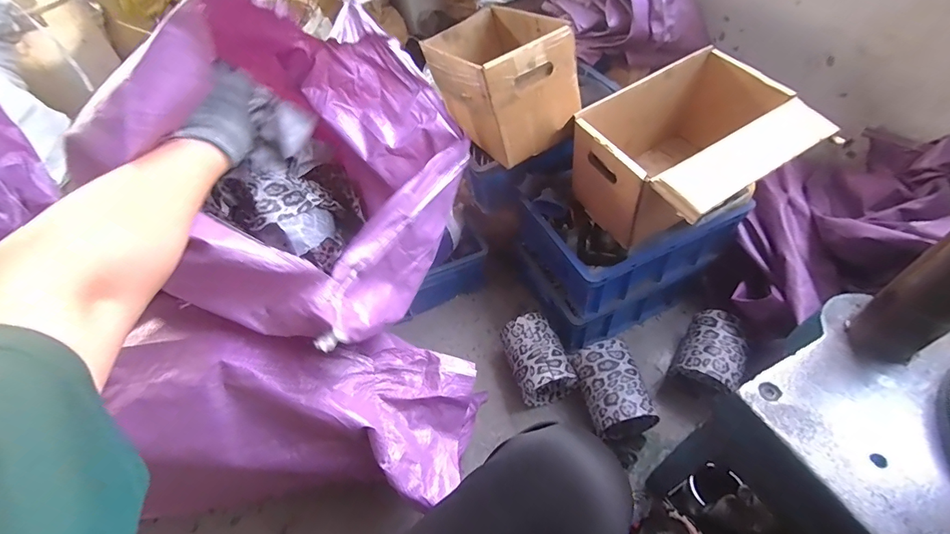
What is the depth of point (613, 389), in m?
0.81
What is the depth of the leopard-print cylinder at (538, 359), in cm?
92.0
